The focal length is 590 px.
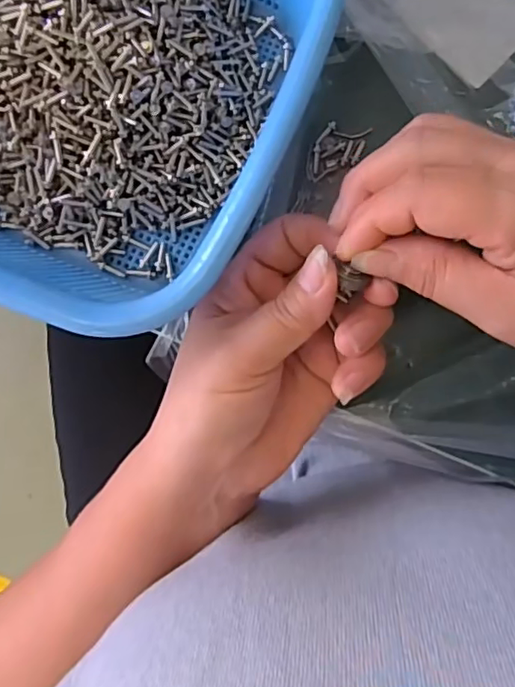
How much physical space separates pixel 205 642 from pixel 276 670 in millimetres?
30

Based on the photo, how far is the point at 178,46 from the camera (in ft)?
0.883

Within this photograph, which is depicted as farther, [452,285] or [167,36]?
[167,36]

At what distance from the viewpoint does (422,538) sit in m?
0.252

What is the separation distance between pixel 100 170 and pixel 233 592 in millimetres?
191

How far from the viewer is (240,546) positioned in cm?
27.6

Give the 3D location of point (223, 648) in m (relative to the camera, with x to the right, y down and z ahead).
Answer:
(-0.010, 0.100, 0.226)

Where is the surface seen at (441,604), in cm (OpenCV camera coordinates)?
(6.4, 8.7, 21.9)

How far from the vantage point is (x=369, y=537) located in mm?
265

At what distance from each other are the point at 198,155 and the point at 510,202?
6.29 inches

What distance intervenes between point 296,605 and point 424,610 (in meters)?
0.045

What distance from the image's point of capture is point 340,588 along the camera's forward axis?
9.31 inches

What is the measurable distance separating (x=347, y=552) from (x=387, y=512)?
0.037m

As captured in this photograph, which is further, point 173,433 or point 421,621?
point 173,433

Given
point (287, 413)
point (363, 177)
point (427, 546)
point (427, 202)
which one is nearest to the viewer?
point (427, 202)

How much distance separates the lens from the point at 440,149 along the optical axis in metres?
0.202

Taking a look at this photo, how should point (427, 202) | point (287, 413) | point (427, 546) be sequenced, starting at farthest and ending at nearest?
point (287, 413), point (427, 546), point (427, 202)

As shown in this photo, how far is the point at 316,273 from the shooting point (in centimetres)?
23.0

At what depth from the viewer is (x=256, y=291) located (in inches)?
10.39

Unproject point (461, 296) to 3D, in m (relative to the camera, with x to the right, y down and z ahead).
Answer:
(0.077, -0.018, 0.216)

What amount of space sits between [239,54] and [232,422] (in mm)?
185

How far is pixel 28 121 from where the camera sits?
0.273 metres

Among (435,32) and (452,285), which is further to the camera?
(435,32)
